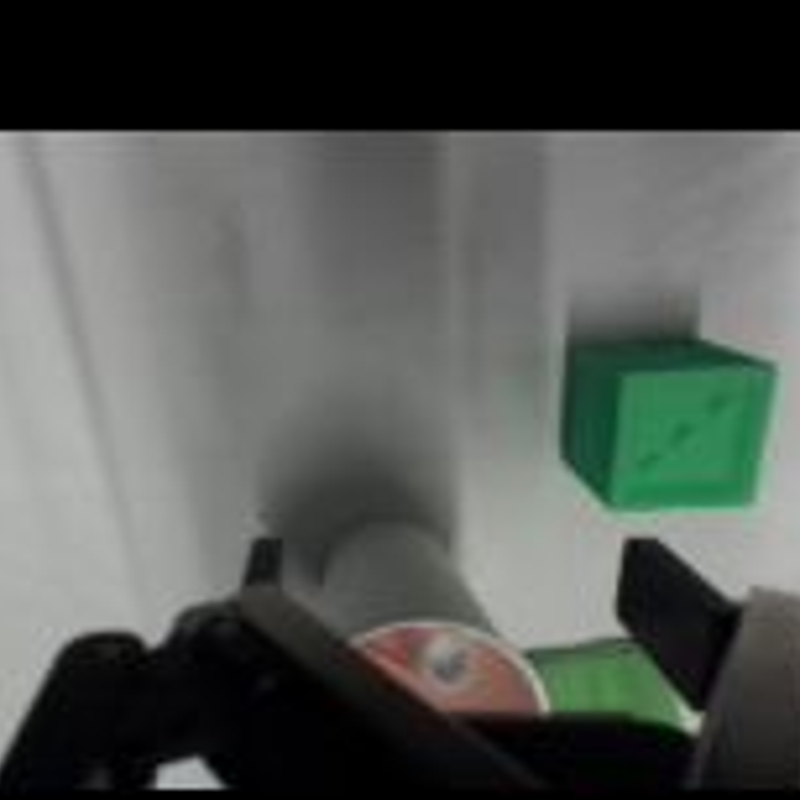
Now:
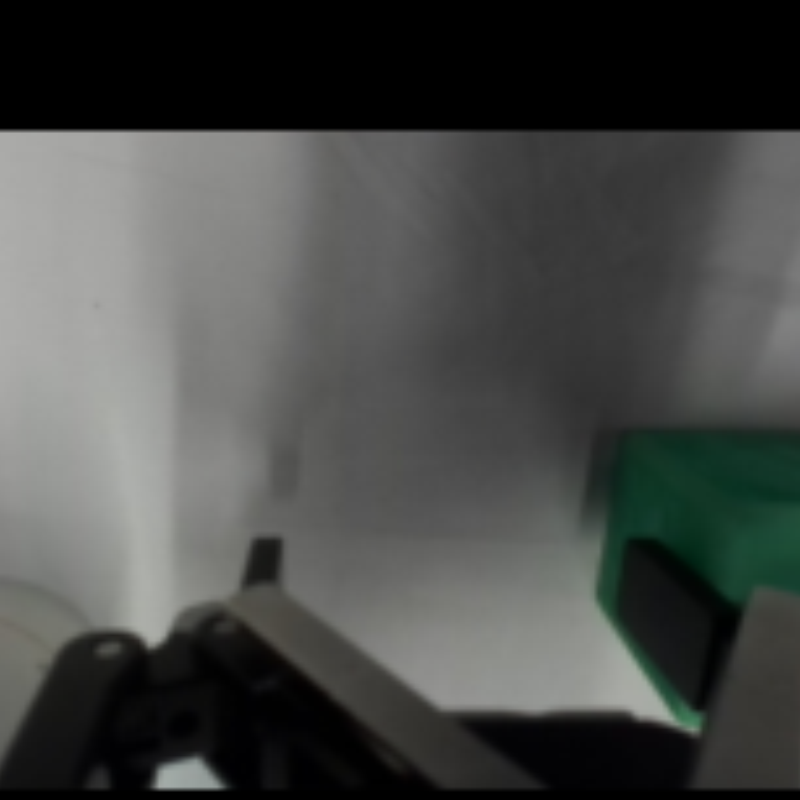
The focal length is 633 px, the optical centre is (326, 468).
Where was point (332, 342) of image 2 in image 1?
[582, 318]
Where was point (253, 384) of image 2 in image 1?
[534, 354]
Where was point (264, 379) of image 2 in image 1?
[540, 350]
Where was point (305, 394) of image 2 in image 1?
[568, 354]
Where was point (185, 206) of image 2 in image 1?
[485, 255]
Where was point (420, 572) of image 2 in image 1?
hidden
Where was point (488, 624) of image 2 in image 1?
hidden
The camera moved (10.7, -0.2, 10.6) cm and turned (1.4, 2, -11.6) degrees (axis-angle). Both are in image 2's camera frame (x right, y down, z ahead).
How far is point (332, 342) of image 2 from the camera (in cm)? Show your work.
In image 1: (582, 318)
Lens distortion: small
With the camera's turn undone = (582, 318) rotated by (-1.4, -2, 11.6) degrees = (578, 387)
Parallax in x = 578 - 332 = 246 px
Pixels from centre = 578 - 326 = 252 px
Depth = (focal length * move right - pixels from centre * move ahead) / parallax = (633 * 10.7 - 252 * 10.6) / 246 = (6773.1 - 2671.2) / 246 = 4101.9 / 246 = 16.7 cm
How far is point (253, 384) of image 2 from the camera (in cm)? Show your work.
In image 1: (534, 354)
Lens distortion: small
With the camera's turn undone = (534, 354) rotated by (-1.4, -2, 11.6) degrees = (526, 412)
Parallax in x = 526 - 253 = 273 px
Pixels from centre = 526 - 326 = 200 px
Depth = (focal length * move right - pixels from centre * move ahead) / parallax = (633 * 10.7 - 200 * 10.6) / 273 = (6773.1 - 2120) / 273 = 4653.1 / 273 = 17.0 cm
